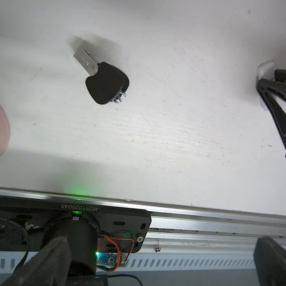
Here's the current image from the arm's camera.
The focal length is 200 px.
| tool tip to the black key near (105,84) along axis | 101 mm |
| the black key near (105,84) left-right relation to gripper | left |
